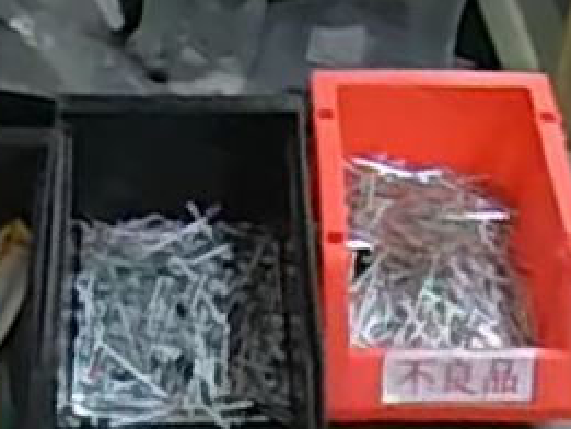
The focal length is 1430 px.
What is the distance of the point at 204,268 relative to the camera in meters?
0.629

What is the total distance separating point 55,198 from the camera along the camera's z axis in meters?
0.573

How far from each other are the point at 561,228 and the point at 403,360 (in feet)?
0.285

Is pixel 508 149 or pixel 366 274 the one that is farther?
pixel 508 149

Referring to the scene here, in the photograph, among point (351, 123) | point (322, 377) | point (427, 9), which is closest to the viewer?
point (322, 377)

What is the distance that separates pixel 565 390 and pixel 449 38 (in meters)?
1.182

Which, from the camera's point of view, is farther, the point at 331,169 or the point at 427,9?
the point at 427,9

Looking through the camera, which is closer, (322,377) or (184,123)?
(322,377)

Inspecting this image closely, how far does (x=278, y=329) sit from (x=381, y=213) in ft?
0.225

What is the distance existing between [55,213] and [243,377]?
10.3 cm

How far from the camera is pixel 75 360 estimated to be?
23.20 inches

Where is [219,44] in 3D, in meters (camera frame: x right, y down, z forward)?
(-0.077, -0.199, 1.679)

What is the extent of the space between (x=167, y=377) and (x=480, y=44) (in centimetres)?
135.4

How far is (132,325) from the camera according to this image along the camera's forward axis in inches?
24.00

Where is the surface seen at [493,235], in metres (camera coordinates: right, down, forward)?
(0.091, 0.009, 0.626)

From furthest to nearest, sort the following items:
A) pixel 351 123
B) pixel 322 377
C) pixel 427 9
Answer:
pixel 427 9
pixel 351 123
pixel 322 377

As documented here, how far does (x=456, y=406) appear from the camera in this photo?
1.868 feet

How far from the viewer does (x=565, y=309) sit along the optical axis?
1.869ft

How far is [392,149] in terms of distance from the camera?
65.1cm

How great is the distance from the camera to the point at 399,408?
1.861 feet

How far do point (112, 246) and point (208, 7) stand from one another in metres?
1.060

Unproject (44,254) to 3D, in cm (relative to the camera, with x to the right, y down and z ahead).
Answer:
(-9.3, 1.6, 55.0)

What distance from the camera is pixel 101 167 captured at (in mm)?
657
